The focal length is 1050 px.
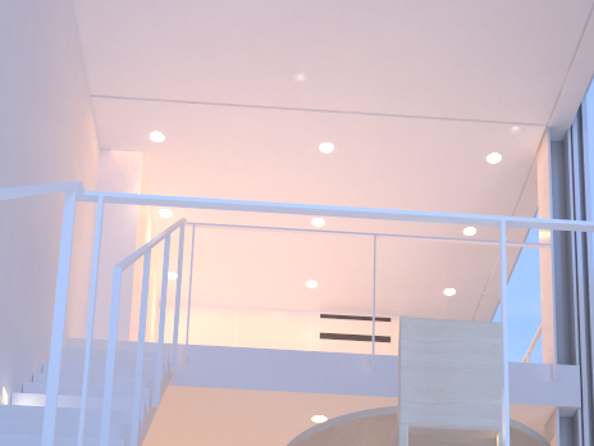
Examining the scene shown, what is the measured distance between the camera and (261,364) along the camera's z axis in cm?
385

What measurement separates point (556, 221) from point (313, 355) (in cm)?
207

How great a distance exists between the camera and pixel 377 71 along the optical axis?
14.2 ft

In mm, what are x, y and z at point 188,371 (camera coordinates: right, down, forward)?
(-381, 486, 3821)

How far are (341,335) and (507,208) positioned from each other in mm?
1067

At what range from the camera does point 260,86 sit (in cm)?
441

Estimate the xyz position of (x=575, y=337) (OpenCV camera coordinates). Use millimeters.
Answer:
(1013, 390, 3992)

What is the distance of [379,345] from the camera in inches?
215

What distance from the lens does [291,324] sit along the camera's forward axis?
553cm

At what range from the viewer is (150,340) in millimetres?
5090

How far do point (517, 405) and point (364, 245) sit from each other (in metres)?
1.49

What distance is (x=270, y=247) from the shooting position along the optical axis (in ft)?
17.0

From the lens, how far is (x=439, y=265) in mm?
5244

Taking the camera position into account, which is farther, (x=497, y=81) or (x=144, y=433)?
(x=497, y=81)

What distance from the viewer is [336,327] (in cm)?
552

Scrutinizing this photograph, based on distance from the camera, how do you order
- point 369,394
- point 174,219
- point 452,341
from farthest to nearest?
point 174,219, point 369,394, point 452,341

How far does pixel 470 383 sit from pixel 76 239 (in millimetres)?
2448

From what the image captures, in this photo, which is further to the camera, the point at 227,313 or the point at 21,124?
the point at 227,313

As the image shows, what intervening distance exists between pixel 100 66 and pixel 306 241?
4.06 ft

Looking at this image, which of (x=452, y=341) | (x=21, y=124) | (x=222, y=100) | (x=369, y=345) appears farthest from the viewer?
(x=369, y=345)

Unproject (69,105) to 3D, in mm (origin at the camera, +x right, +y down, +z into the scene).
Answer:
(-769, -359, 4024)

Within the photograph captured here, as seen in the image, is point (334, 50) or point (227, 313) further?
point (227, 313)

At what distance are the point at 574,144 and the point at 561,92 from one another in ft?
0.67
